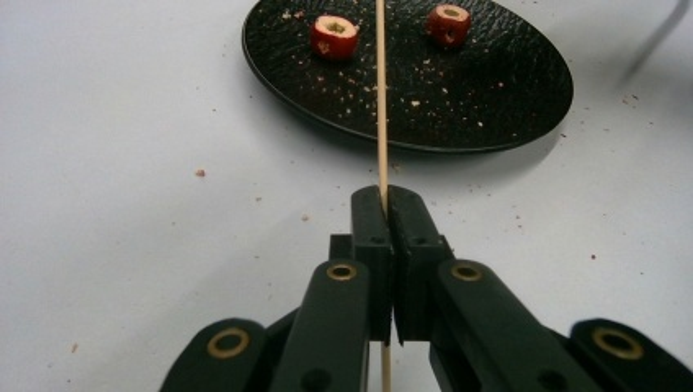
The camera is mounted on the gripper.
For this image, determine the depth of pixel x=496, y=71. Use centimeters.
About 23.7cm.
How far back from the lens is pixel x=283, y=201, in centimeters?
Roughly 16.6cm from the viewpoint.
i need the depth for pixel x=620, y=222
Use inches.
Approximately 7.0in.
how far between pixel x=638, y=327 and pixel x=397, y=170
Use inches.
Just about 4.8in.
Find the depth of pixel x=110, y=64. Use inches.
8.5in, roughly.
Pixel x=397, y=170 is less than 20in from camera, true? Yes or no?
Yes.
